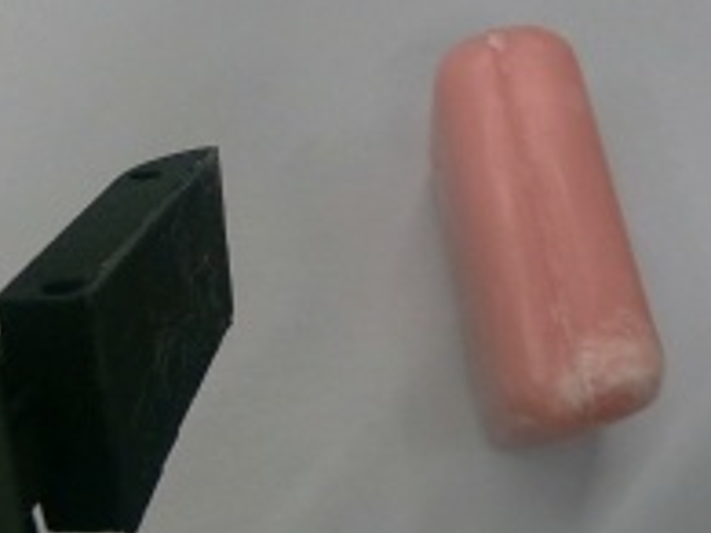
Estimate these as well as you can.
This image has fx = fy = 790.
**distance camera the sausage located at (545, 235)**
13.7cm

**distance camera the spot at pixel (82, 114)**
21.3cm

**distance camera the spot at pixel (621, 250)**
13.6cm

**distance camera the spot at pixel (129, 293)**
8.4cm

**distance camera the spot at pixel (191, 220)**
9.9cm

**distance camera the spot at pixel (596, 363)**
13.0cm

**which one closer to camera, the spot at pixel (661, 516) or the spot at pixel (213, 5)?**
The spot at pixel (661, 516)

